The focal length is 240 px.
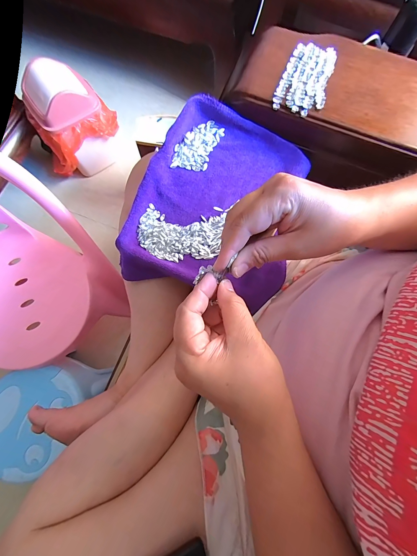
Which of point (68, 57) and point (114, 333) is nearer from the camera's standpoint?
point (114, 333)

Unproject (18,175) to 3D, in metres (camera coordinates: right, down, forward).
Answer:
(-0.392, -0.212, 0.497)

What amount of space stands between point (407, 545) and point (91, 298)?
666 mm

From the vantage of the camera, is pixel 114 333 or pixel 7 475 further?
pixel 114 333

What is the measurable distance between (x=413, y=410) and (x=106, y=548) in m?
0.282

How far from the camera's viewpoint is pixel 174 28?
0.867 m

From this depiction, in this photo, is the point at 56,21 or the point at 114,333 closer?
the point at 114,333

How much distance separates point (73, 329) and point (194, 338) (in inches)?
21.20

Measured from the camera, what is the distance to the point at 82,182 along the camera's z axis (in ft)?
3.337

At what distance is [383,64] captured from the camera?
0.339 m

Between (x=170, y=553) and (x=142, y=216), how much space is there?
0.356 meters

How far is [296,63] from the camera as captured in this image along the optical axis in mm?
327

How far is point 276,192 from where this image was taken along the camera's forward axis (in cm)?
17.9

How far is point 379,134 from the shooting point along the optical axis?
0.311 metres

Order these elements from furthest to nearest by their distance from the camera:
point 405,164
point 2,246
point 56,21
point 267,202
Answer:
point 56,21
point 2,246
point 405,164
point 267,202

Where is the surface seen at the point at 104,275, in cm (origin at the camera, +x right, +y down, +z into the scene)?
(-28.9, -0.6, 66.9)

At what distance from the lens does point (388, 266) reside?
245 mm

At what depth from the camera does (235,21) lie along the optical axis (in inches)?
31.18

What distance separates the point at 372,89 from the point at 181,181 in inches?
11.24

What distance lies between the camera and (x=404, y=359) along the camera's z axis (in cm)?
15.9

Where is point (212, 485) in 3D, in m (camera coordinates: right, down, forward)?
(0.004, 0.231, 0.269)

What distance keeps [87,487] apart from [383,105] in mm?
575

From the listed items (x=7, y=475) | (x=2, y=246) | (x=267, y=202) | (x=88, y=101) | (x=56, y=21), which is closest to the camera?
(x=267, y=202)
